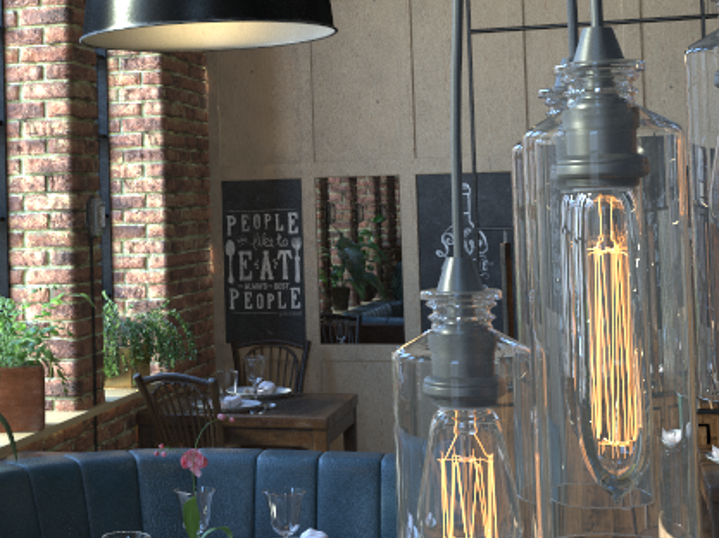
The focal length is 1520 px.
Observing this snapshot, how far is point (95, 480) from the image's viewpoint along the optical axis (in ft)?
13.9

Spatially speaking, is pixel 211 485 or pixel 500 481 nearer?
pixel 500 481

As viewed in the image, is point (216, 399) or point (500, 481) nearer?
point (500, 481)

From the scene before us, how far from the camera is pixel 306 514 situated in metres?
4.27

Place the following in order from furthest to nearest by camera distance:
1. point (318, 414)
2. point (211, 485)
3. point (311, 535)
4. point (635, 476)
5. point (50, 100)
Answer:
point (318, 414) > point (50, 100) > point (211, 485) > point (311, 535) > point (635, 476)

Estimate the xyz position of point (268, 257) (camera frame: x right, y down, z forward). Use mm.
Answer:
(-422, -50, 7202)

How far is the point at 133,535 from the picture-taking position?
3.14m

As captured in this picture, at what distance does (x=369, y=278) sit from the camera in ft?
23.4

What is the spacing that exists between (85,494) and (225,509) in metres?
0.39

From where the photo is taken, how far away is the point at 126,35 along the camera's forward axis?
3276mm

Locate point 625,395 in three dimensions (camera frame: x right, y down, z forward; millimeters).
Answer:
(125, 60, 789)

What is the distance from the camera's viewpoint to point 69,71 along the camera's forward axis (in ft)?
17.1

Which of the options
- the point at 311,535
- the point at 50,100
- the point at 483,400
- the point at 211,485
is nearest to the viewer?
the point at 483,400

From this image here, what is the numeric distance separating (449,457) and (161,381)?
483 cm

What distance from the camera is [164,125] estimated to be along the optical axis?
6.44m

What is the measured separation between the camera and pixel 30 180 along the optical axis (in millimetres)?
5256

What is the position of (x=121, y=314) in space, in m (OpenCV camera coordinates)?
(-1.00, 0.20, 6.50)

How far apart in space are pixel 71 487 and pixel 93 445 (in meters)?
1.27

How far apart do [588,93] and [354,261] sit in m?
6.34

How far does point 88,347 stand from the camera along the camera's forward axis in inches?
212

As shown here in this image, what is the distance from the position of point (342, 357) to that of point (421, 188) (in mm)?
852

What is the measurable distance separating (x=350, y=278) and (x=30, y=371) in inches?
102

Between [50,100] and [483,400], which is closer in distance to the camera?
[483,400]
